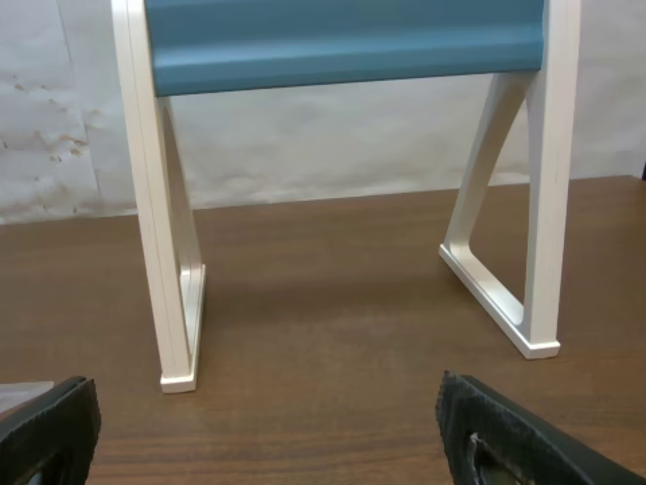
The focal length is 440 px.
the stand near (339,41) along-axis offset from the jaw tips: 25 cm
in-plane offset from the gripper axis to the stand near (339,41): Right: 4 cm, then up: 5 cm
